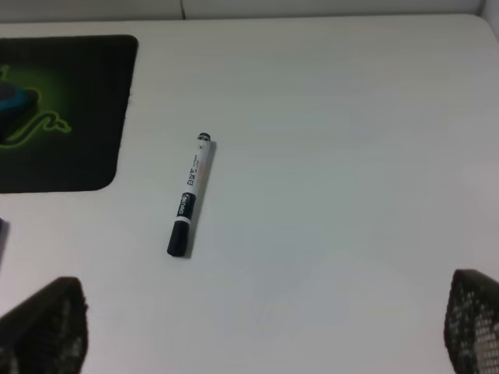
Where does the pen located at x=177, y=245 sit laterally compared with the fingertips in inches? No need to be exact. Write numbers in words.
Three inches left
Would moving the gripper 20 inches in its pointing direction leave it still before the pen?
No
